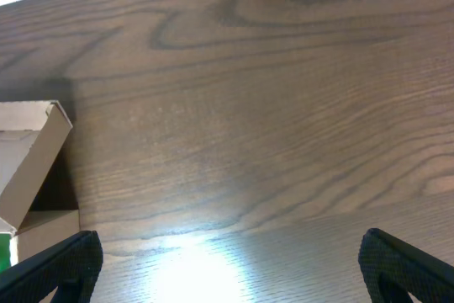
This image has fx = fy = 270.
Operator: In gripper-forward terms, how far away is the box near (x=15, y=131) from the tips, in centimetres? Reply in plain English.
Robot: Counting only the direction the gripper points, the box near (x=15, y=131) is ahead of the jaw tips by 24.2 cm.
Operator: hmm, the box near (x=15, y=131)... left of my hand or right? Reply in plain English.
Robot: To reach the box near (x=15, y=131), the hand has to go left.
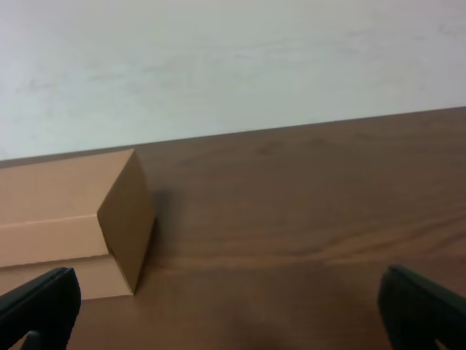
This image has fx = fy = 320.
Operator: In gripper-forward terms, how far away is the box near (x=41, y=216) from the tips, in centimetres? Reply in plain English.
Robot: Counting only the direction the gripper points, the box near (x=41, y=216) is ahead of the jaw tips by 15.4 cm.
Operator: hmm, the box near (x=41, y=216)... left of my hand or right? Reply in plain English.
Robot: To reach the box near (x=41, y=216), the hand has to go left.
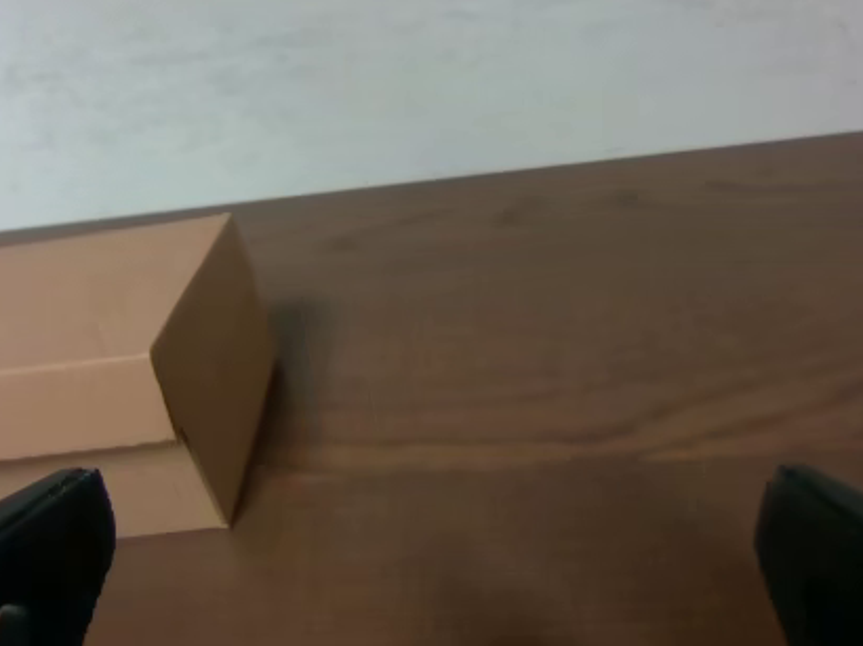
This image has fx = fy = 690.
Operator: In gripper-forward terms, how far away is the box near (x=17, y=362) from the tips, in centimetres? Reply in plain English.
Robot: Counting only the direction the gripper points, the box near (x=17, y=362) is ahead of the jaw tips by 15.3 cm.
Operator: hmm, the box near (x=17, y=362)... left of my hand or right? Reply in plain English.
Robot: To reach the box near (x=17, y=362), the hand has to go left.
